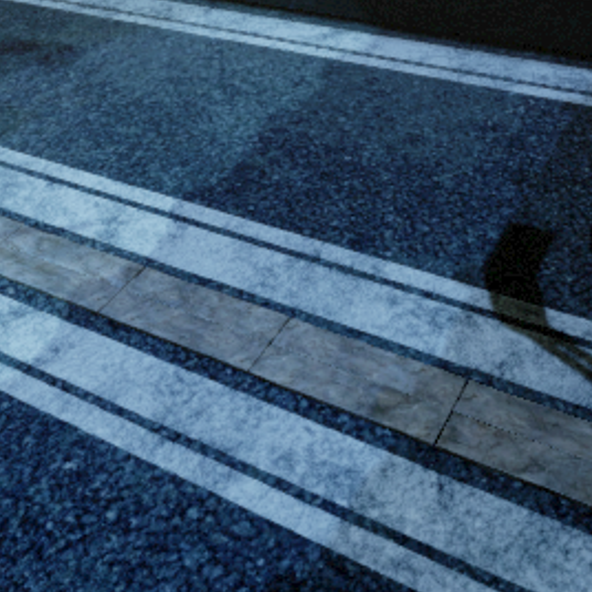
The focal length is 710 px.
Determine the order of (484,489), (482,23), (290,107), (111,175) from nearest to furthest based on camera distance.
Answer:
(484,489) < (111,175) < (290,107) < (482,23)

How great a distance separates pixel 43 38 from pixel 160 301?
518 centimetres

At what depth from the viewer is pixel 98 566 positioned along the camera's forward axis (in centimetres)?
353

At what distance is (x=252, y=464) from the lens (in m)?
3.95

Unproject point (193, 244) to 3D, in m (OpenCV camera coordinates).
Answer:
(-0.80, -0.38, 5.51)

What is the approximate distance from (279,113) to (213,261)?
87.4 inches

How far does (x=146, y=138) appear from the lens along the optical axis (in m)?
6.75

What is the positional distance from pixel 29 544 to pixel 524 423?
282 cm

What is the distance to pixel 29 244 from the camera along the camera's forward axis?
18.4ft

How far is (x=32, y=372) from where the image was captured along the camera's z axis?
15.1 ft

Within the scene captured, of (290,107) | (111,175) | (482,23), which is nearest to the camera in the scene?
(111,175)

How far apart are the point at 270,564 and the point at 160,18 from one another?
7.28 metres

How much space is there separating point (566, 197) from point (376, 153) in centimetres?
163

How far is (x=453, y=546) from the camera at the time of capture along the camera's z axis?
3511mm

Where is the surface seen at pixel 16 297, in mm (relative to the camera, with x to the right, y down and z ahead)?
(-2069, 25, 5207)

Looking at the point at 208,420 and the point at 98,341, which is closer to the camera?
the point at 208,420

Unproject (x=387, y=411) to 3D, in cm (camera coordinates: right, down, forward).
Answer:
(54, 70, 415)

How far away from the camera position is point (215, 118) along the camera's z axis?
22.8ft

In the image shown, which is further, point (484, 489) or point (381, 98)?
point (381, 98)

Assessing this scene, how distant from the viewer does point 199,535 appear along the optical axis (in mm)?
3635

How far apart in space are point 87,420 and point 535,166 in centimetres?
413

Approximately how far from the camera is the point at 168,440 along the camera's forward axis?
13.5 ft

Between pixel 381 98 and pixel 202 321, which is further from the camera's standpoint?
pixel 381 98
